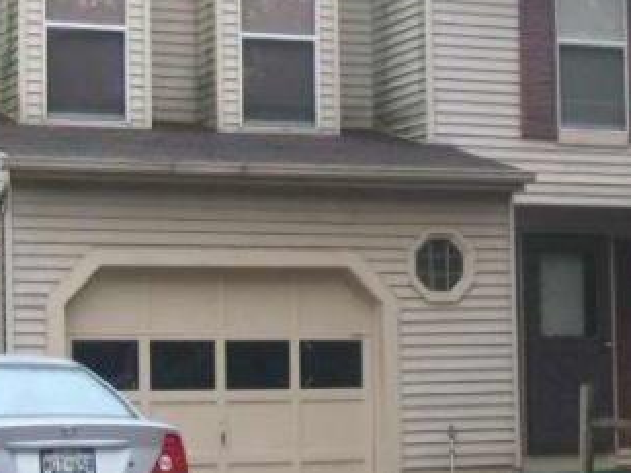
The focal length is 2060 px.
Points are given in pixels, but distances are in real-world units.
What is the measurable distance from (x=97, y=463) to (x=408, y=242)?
7.17 metres

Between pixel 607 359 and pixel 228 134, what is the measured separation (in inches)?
187

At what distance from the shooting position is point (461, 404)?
19164mm

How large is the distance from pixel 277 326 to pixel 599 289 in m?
4.32

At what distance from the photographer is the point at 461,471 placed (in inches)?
752

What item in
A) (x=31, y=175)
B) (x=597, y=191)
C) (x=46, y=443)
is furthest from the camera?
(x=597, y=191)

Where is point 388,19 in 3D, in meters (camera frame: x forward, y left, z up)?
(21.08, -0.74, 2.23)

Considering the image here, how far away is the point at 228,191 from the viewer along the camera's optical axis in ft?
59.9

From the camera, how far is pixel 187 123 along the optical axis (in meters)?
20.6

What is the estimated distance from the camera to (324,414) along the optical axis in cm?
1887

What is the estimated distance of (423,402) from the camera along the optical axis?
1904 cm

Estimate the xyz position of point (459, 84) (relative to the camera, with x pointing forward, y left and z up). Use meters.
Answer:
(20.17, -1.42, 1.49)

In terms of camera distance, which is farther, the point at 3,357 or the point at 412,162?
the point at 412,162

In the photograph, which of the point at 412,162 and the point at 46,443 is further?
the point at 412,162

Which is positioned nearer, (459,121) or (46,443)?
(46,443)

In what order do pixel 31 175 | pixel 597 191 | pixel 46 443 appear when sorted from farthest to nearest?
pixel 597 191 > pixel 31 175 > pixel 46 443

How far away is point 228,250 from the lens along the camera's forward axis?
721 inches

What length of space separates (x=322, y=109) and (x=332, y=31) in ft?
2.52

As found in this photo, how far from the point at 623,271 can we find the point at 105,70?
5891mm

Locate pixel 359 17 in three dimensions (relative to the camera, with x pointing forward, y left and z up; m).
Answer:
(21.39, -0.46, 2.28)

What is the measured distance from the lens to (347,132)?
20.9 meters

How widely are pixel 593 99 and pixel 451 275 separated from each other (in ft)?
9.50

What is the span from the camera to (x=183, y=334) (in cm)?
1845
